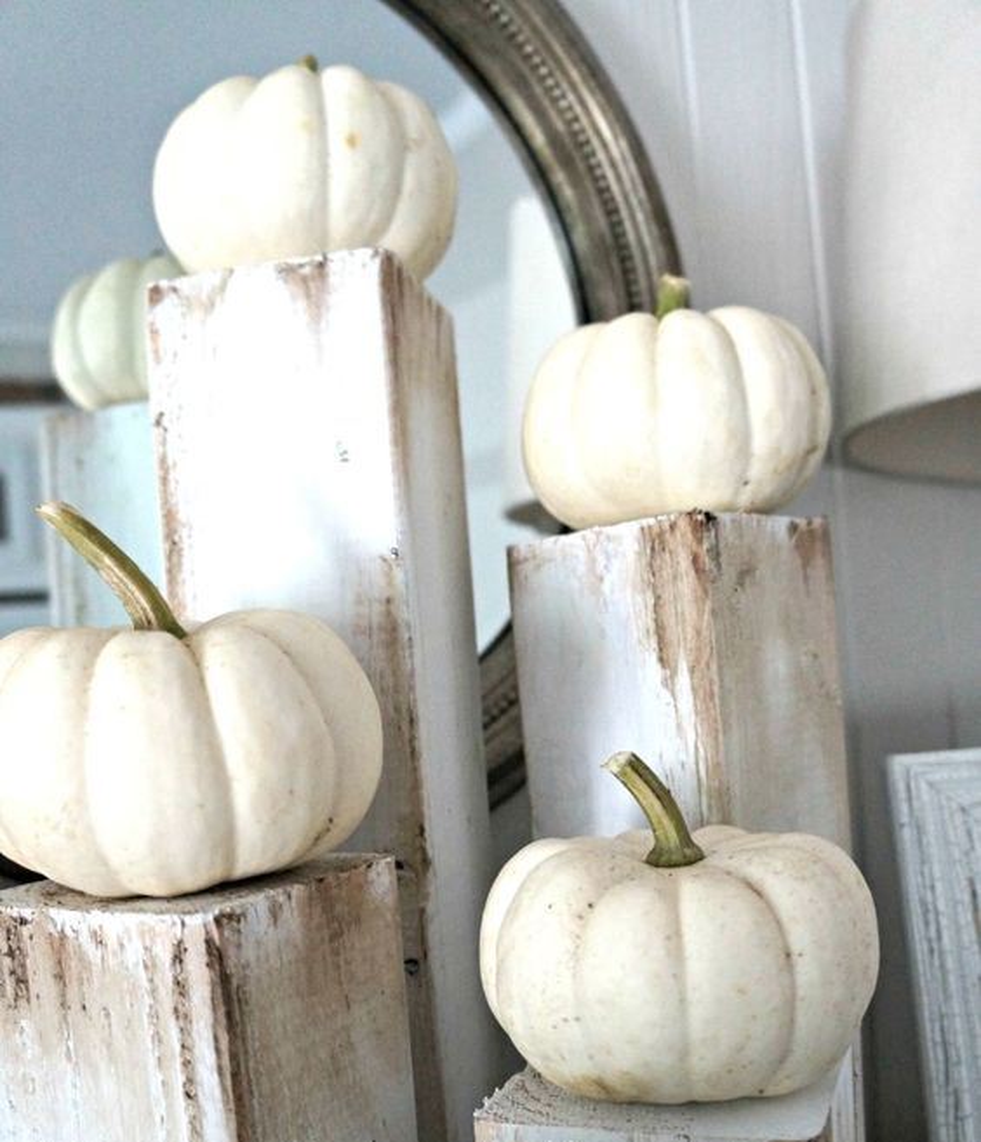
<question>What is the maximum extent of the pumpkin stem near 113,569?</question>
<answer>Maybe 5.2 cm.</answer>
<question>I'm curious how wide the white pumpkin near 679,956 is.</question>
<answer>Something like 10.6 cm.</answer>
<question>How far is the distressed wooden block near 687,680 from the white pumpkin near 679,956?</question>
<answer>About 13.9 cm.</answer>
